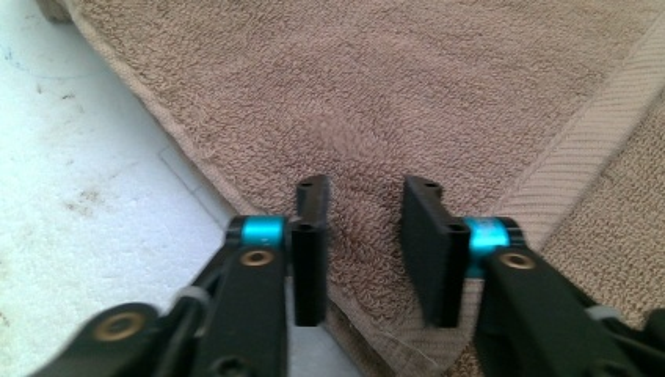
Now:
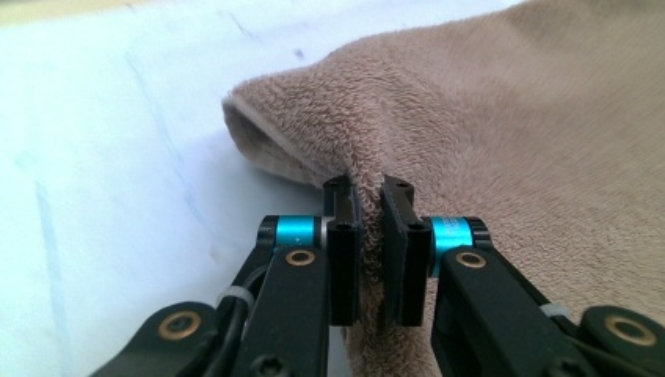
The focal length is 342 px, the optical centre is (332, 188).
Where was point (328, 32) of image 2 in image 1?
out of view
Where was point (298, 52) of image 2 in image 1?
out of view
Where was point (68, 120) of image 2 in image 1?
out of view
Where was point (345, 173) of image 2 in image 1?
moved
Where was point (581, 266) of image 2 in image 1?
[367, 22]
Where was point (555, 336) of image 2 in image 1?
on the gripper
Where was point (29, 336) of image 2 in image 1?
out of view
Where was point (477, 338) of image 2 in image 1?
on the gripper
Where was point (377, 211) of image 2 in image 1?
moved
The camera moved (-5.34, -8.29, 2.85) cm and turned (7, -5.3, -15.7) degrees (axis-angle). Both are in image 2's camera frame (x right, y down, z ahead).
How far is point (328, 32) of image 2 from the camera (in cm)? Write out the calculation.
In image 1: out of view, so can't triangulate
Estimated depth ≈ 23.2 cm
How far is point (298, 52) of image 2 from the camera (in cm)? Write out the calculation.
In image 1: out of view, so can't triangulate
Estimated depth ≈ 21.6 cm
